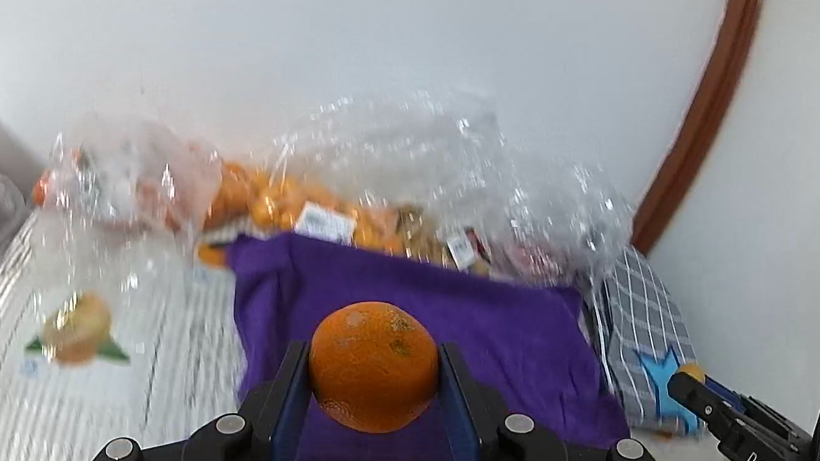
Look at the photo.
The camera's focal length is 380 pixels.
The big orange at pixel x=374, y=360 is roughly 3.7 cm across.
distance from the big orange at pixel x=374, y=360 to the purple cloth at pixel x=519, y=337 is roughly 33.5 cm
The z-distance from the camera to the purple cloth at pixel x=519, y=337 is 38.9 cm.
